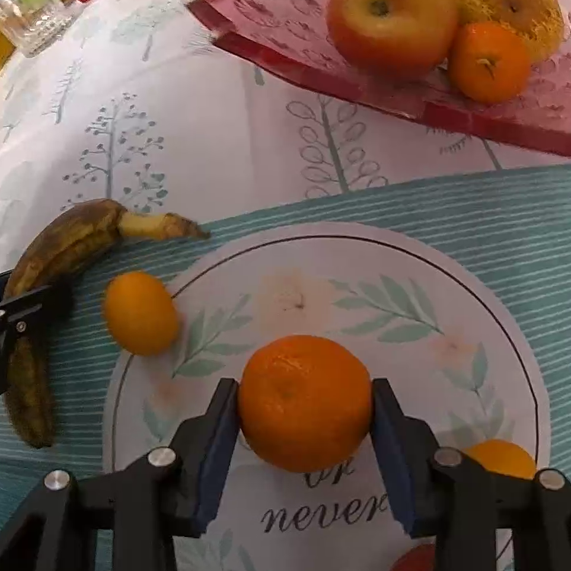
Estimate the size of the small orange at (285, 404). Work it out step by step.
Real span ≈ 4.1 cm
Opposite edges: (238, 404), (371, 404)
Apparent span = 371 - 238 = 133 px
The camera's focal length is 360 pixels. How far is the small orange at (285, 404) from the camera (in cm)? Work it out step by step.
Distance = focal length * real span / apparent span = 360 * 4.1 / 133 = 11.1 cm
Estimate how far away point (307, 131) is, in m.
0.174
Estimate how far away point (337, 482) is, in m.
0.130
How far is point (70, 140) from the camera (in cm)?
20.4
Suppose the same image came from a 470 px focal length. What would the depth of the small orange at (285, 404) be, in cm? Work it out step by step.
Distance = focal length * real span / apparent span = 470 * 4.1 / 133 = 14.5 cm
